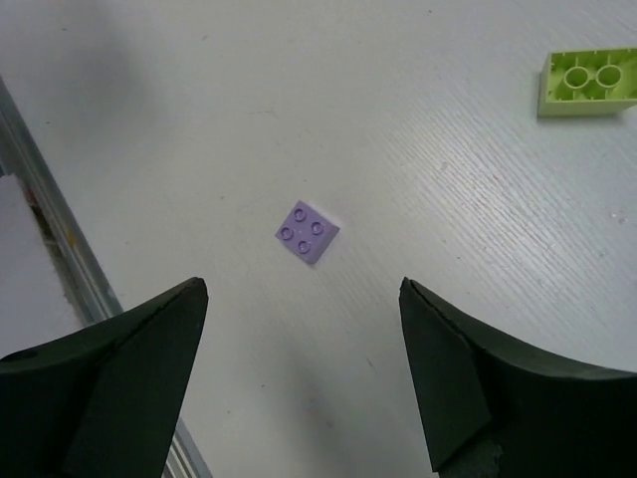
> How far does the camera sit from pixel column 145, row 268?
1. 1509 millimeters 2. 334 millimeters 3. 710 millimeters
2
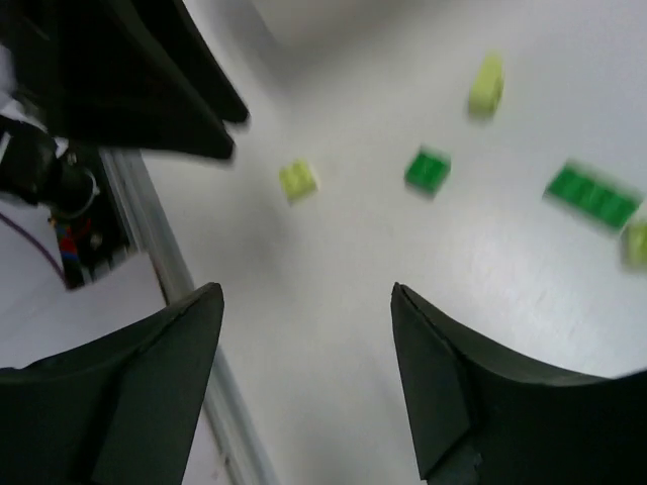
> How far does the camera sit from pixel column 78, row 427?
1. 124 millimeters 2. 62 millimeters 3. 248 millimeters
2
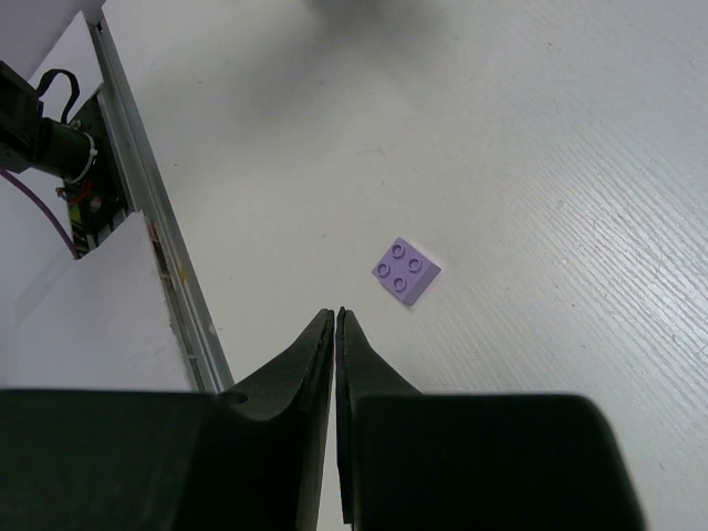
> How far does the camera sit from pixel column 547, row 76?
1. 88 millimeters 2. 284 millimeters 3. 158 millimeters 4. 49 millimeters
2
